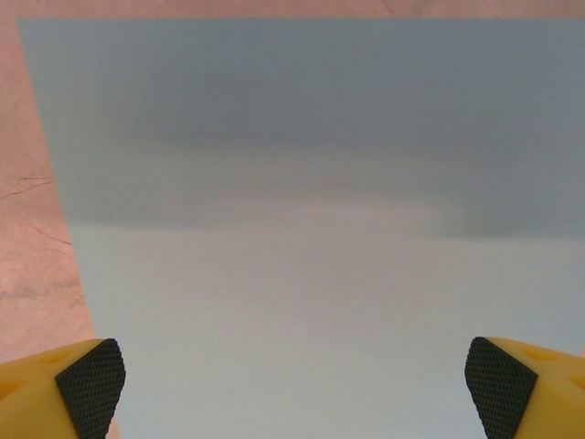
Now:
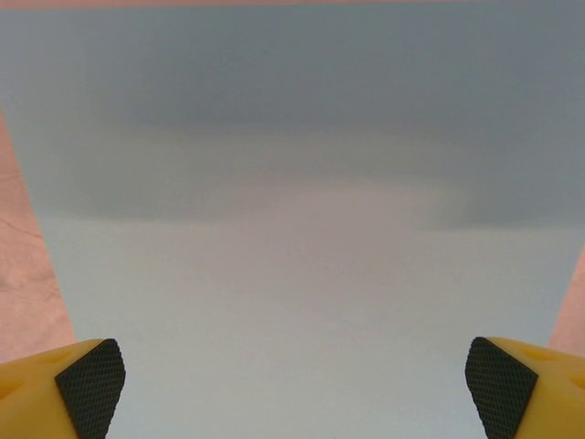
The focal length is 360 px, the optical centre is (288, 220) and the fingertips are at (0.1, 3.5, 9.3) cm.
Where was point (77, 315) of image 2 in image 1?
[100, 324]
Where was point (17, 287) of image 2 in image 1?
[42, 293]
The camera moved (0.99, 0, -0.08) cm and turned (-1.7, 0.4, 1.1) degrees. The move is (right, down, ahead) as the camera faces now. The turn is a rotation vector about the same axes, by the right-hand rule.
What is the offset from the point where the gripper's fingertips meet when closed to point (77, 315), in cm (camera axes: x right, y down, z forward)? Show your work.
Match in image 1: (100, 324)
Lens distortion: small
With the camera's turn undone = (100, 324) rotated by (1.7, -0.4, -1.1) degrees = (100, 316)
Parallax in x = 100 − 77 = 23 px
Pixels from centre = 100 − 288 = -188 px
Depth = (focal length × move right − pixels from centre × move ahead) ÷ parallax = (360 × 0.99 − (-188) × (-0.08)) ÷ 23 = (356.4 − 15.04) ÷ 23 = 341.36 ÷ 23 = 14.8 cm
Right of the camera = (x − centre x) × depth ÷ focal length = (77 − 288) × 14.8 ÷ 360 = -8.7 cm
Down from the camera = (y − centre y) × depth ÷ focal length = (315 − 220) × 14.8 ÷ 360 = 3.9 cm
Offset = (right, down, depth) − fingertips = (-8.7, 3.9, 14.8) − (0.1, 3.5, 9.3) = (-8.8, 0.4, 5.5) cm
Would closing now pinch that exact spot? no
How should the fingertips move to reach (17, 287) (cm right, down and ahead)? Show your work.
Match in image 1: (42, 293)
Lens distortion: small
With the camera's turn undone = (42, 293) rotated by (1.7, -0.4, -1.1) degrees = (41, 287)
Parallax in x = 41 − 17 = 24 px
Pixels from centre = 41 − 288 = -247 px
Depth = (focal length × move right − pixels from centre × move ahead) ÷ parallax = (360 × 0.99 − (-247) × (-0.08)) ÷ 24 = (356.4 − 19.76) ÷ 24 = 336.64 ÷ 24 = 14.0 cm
Right of the camera = (x − centre x) × depth ÷ focal length = (17 − 288) × 14.0 ÷ 360 = -10.5 cm
Down from the camera = (y − centre y) × depth ÷ focal length = (287 − 220) × 14.0 ÷ 360 = 2.6 cm
Offset = (right, down, depth) − fingertips = (-10.5, 2.6, 14.0) − (0.1, 3.5, 9.3) = (-10.6, -0.9, 4.7) cm
Would closing now pinch that exact spot? no
